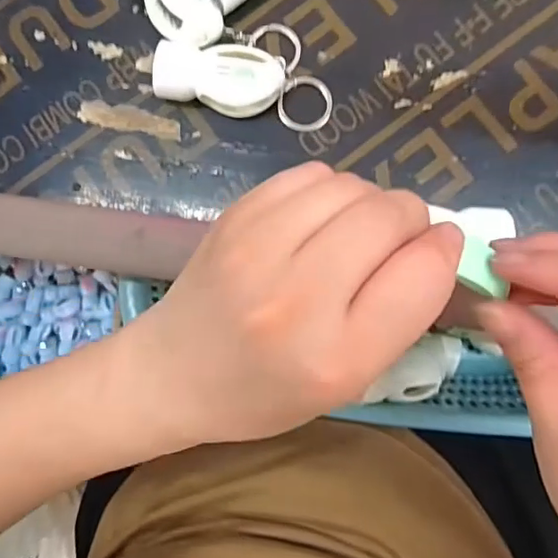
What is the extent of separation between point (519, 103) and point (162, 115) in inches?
7.66

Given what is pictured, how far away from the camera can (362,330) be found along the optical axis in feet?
0.475

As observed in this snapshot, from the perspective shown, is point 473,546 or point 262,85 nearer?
point 262,85

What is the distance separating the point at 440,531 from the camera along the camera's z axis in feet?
1.116

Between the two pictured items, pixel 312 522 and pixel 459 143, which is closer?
pixel 459 143

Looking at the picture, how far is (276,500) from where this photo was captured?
33.3cm

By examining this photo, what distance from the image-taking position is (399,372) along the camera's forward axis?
0.349 metres

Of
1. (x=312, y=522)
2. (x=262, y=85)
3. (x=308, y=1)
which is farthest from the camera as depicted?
(x=312, y=522)

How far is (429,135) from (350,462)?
199mm

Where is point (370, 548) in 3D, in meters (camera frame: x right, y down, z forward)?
(0.050, 0.148, 0.328)

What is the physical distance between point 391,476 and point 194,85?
0.256m

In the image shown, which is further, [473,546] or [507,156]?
[473,546]

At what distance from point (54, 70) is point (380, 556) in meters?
0.333

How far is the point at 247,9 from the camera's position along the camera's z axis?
274 mm

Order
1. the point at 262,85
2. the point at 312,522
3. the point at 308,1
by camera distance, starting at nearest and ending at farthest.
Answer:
the point at 262,85 → the point at 308,1 → the point at 312,522

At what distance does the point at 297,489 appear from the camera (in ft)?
1.099

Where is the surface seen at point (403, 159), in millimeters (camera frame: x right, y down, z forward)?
(66, -66, 281)

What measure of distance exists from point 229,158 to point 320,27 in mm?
90

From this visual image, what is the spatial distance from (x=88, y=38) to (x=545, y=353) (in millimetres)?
271

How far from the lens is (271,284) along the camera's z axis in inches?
5.65

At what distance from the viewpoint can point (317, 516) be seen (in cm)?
33.0

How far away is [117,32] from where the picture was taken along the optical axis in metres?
0.278

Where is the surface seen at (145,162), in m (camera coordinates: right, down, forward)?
(-0.075, -0.066, 0.280)
